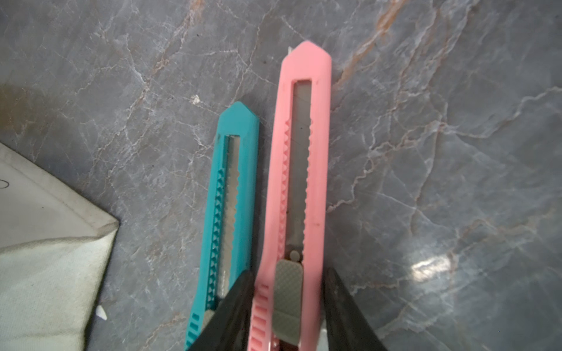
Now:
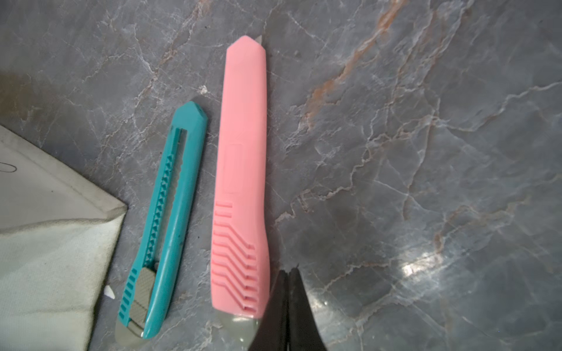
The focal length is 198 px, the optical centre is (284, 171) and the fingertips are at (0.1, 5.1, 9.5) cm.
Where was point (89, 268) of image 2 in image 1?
[79, 288]
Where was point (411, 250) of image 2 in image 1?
[421, 269]
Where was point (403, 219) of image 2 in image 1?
[411, 235]
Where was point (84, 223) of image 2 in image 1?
[72, 241]
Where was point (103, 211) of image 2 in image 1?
[94, 227]
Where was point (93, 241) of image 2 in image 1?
[83, 260]
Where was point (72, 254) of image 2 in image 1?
[61, 275]
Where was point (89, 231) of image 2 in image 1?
[79, 249]
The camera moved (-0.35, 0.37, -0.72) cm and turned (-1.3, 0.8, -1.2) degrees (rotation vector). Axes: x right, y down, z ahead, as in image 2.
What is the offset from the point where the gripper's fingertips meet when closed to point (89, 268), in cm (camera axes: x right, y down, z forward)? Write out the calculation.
In image 1: (79, 288)
Lens distortion: small
With the camera's turn undone = (79, 288) rotated by (1.3, -0.8, 1.2) degrees = (74, 279)
Parallax in x = 74 - 89 = -15 px
Pixels from centre = 74 - 284 = -210 px
Depth = (focal length × move right - pixels from centre × move ahead) / parallax = (198 × (-0.35) - (-210) × (-0.72)) / (-15) = (-69.3 - 151.2) / (-15) = -220.5 / (-15) = 14.7 cm
Right of the camera ≈ -14.5 cm
Down from the camera ≈ 6.8 cm
Offset = (right, down, depth) - fingertips = (-14.5, 6.8, 14.7) - (0.1, 5.1, 9.5) = (-14.6, 1.7, 5.2) cm
Would the fingertips close on that exact spot? no
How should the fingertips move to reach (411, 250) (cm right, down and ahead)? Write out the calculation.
In image 1: (421, 269)
Lens distortion: small
With the camera's turn undone = (421, 269) rotated by (1.3, -0.8, 1.2) degrees = (414, 265)
Parallax in y = 265 - 250 = 15 px
Pixels from centre = 265 - 171 = 94 px
Depth = (focal length × move down - pixels from centre × move ahead) / parallax = (198 × 0.37 - 94 × (-0.72)) / 15 = (73.26 - (-67.68)) / 15 = 140.94 / 15 = 9.4 cm
Right of the camera ≈ 6.0 cm
Down from the camera ≈ 3.5 cm
Offset = (right, down, depth) - fingertips = (6.0, 3.5, 9.4) - (0.1, 5.1, 9.5) = (5.9, -1.6, -0.1) cm
Would the fingertips close on that exact spot? no
